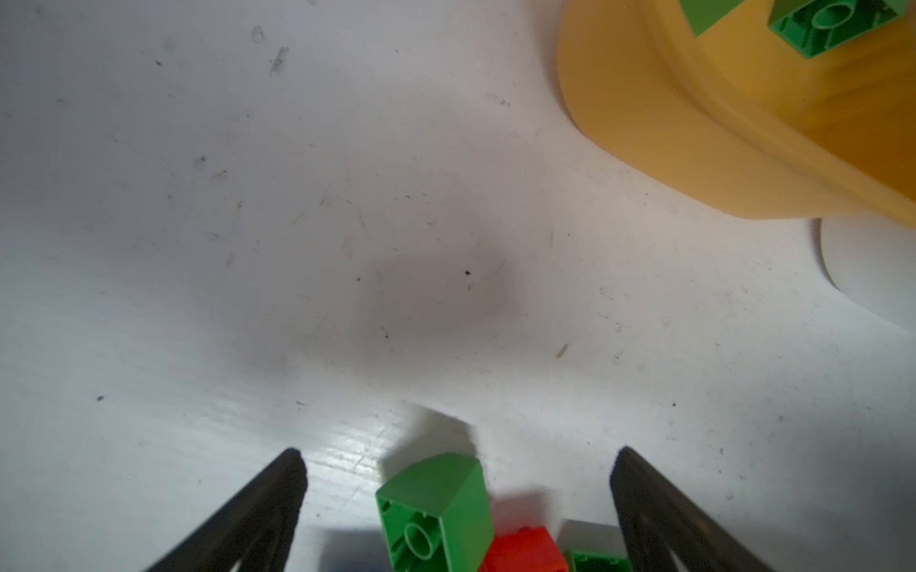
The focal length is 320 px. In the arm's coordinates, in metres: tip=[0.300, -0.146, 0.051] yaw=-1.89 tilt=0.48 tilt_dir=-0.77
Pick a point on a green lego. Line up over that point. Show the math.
Green lego: pixel (434, 503)
Going straight down, the gripper lands at: (430, 404)
Offset right in the image ≈ -0.003 m
Offset up in the image ≈ -0.022 m
Image right, in the arm's axes = (cos(yaw), sin(yaw)) = (cos(-1.89), sin(-1.89)) = (-0.314, -0.949)
Image up, in the arm's axes = (-sin(yaw), cos(yaw)) = (0.949, -0.314)
Move = offset right · image right + offset up · image up = -0.003 · (-0.314, -0.949) + (-0.022) · (0.949, -0.314) = (-0.020, 0.010) m
Goal = tip + move = (0.300, -0.146) + (-0.020, 0.010) = (0.280, -0.136) m
Distance to move = √((-0.020)² + 0.010²) = 0.022 m
Lined up before the move (within 0.02 m)? 0.022 ≥ 0.02, so no
